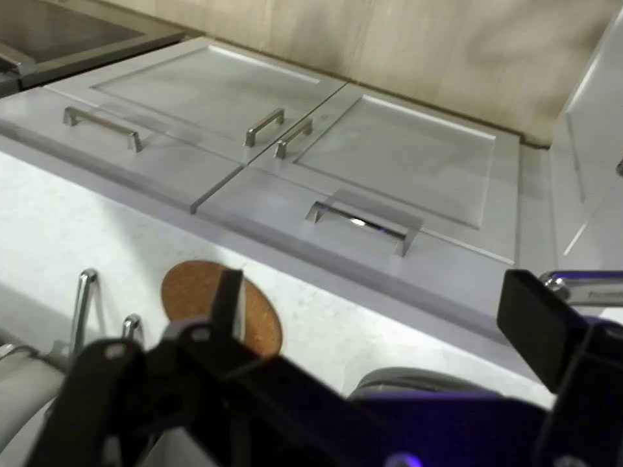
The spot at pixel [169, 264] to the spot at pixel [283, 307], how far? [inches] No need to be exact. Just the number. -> 7
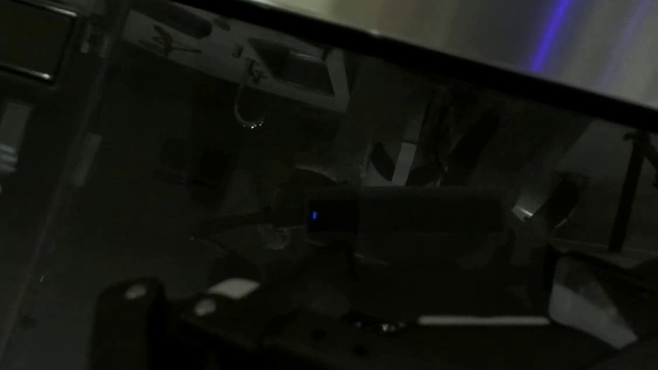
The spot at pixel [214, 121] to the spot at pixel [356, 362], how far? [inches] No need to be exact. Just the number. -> 6
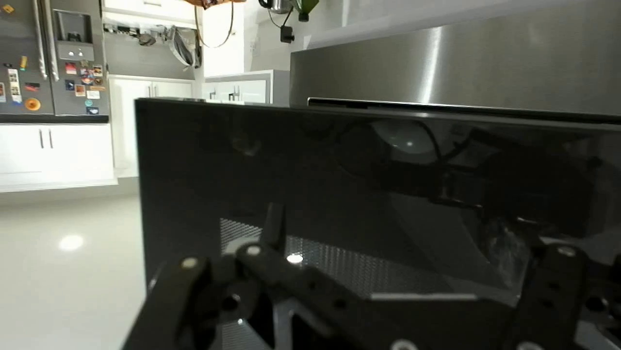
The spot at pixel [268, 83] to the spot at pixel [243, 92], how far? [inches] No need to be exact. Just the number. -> 11
